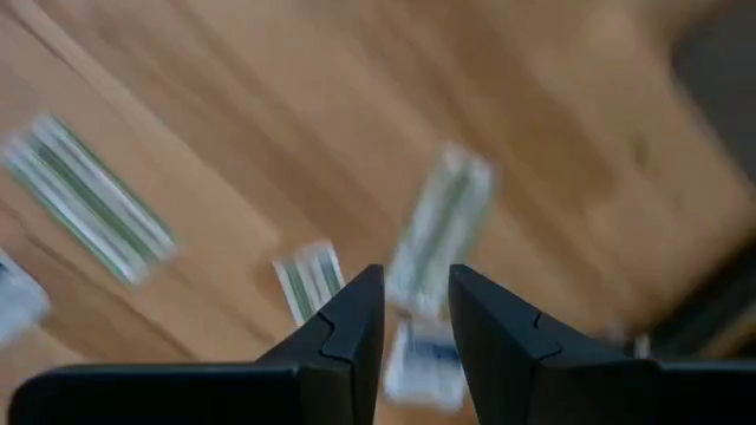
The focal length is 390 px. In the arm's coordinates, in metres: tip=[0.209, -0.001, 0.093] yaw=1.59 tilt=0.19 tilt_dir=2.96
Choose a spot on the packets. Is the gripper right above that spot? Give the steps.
Packets: at (440, 230)
Going straight down, the gripper lands at: (396, 213)
Error right in the picture ≈ 0.025 m
Error up in the picture ≈ -0.010 m
Picture right, in the arm's axes = (cos(yaw), sin(yaw)) = (cos(1.59), sin(1.59)) = (-0.019, 1.000)
Picture up, in the arm's axes = (-sin(yaw), cos(yaw)) = (-1.000, -0.019)
Move = error right × picture right + error up × picture up = 0.025 × (-0.019, 1.000) + (-0.010) × (-1.000, -0.019) = (0.010, 0.025) m
Goal = tip + move = (0.209, -0.001) + (0.010, 0.025) = (0.219, 0.024) m
Length of the move = √(0.010² + 0.025²) = 0.027 m
Lined up (within 0.02 m)? 0.027 ≥ 0.02, so no
